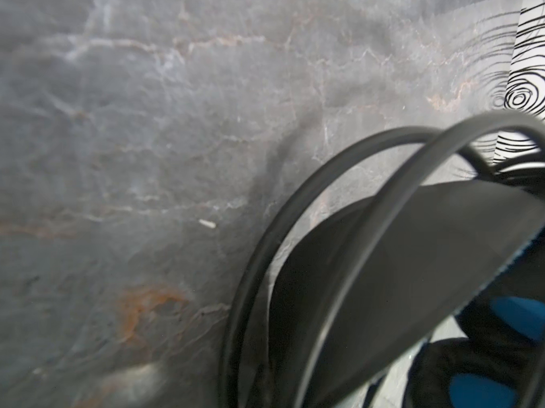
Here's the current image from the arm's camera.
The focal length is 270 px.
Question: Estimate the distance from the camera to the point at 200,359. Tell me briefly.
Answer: The camera is 0.082 metres from the point at 200,359.

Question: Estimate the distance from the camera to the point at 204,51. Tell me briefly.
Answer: The camera is 0.073 metres from the point at 204,51.

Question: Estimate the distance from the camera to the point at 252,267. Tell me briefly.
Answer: The camera is 0.087 metres from the point at 252,267.

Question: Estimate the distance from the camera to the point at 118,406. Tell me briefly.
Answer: The camera is 0.066 metres from the point at 118,406.

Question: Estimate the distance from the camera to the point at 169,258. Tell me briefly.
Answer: The camera is 0.072 metres from the point at 169,258.

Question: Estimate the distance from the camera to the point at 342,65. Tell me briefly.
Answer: The camera is 0.118 metres from the point at 342,65.

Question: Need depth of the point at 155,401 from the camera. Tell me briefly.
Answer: Maybe 0.073 metres.

